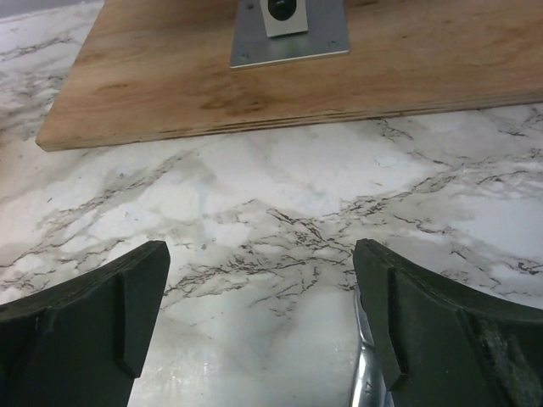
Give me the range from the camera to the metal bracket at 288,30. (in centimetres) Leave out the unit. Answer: 27.7
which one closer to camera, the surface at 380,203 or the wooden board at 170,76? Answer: surface at 380,203
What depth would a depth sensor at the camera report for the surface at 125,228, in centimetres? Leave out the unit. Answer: 23.7
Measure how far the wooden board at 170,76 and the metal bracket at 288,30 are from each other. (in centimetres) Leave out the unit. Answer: 11.1
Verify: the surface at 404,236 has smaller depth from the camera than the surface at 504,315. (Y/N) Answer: N
